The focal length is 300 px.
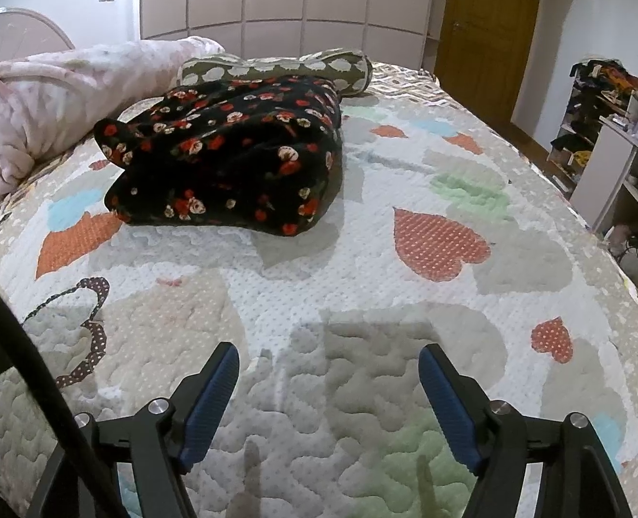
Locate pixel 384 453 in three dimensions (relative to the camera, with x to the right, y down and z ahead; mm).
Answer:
(32, 97, 121)

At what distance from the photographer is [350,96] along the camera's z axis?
58.1 centimetres

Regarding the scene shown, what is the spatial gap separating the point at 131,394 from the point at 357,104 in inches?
23.49

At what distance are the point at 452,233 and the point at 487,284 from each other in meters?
0.061

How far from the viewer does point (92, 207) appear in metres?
0.267

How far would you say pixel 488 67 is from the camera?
6.812ft

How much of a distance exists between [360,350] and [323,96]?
0.853 ft

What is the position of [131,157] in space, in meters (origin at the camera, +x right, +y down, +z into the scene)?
(-0.155, -0.085, 0.199)

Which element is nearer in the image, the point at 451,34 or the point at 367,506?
the point at 367,506

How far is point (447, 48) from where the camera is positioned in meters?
2.017

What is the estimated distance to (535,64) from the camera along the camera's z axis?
1.841 metres

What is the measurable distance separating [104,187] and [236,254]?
9.63 inches

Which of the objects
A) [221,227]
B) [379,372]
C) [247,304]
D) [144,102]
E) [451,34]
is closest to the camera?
[379,372]

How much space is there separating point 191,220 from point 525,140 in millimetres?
3058

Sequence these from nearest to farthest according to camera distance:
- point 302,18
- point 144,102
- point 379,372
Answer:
point 379,372, point 144,102, point 302,18

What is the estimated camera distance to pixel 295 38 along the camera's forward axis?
1615 mm

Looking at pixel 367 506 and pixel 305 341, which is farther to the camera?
pixel 305 341

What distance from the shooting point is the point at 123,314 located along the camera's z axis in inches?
6.71

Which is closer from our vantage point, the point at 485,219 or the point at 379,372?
the point at 379,372

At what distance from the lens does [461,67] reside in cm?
212.2

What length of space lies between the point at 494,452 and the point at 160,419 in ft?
0.279

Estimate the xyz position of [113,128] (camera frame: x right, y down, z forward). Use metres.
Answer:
(-0.183, -0.117, 0.197)

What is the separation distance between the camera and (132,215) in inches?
8.82
